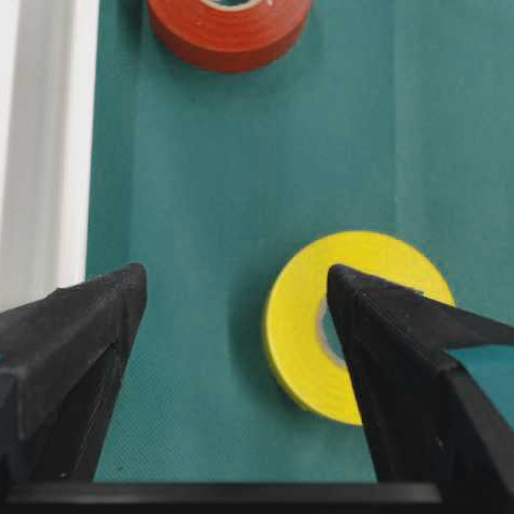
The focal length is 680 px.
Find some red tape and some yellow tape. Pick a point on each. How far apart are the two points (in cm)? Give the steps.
Red tape: at (228, 40), depth ~ 28.4 cm
Yellow tape: at (314, 375), depth ~ 25.4 cm
Offset in the image plane ~ 13.8 cm
Depth offset = 28.4 - 25.4 = 3.0 cm
Distance = sqrt(offset in the image plane**2 + depth offset**2) = sqrt(13.8**2 + 3.0**2) = 14.1 cm
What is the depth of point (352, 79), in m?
0.301
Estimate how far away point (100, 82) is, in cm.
29.6
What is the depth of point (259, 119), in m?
0.295
